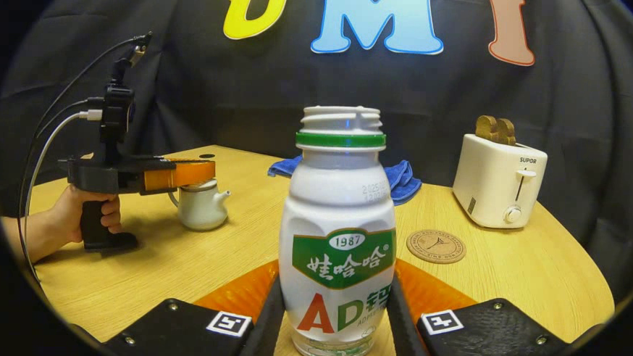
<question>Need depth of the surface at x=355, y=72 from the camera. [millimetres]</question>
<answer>Around 547 millimetres.</answer>
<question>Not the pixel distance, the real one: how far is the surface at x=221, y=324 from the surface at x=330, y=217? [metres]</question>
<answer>Around 0.067 metres.</answer>
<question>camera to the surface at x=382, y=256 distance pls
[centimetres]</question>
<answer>Around 9.5 centimetres.</answer>
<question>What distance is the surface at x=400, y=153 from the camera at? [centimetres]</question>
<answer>Around 57.4 centimetres.</answer>
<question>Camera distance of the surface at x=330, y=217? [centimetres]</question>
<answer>Around 8.9 centimetres.</answer>
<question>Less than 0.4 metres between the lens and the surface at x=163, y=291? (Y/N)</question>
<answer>Y.</answer>
